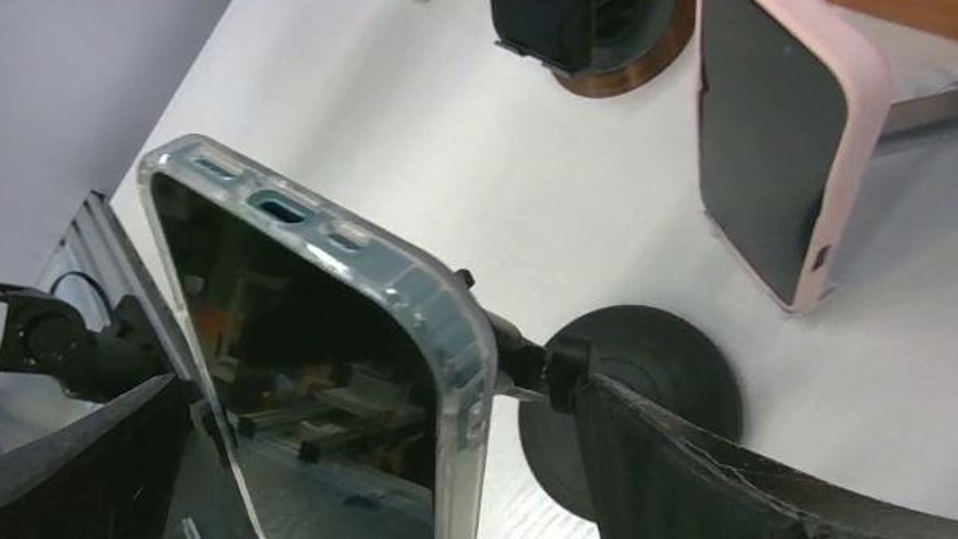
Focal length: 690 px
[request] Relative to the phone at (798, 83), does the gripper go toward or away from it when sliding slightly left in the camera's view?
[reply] away from
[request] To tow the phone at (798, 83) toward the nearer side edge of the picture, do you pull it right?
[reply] yes
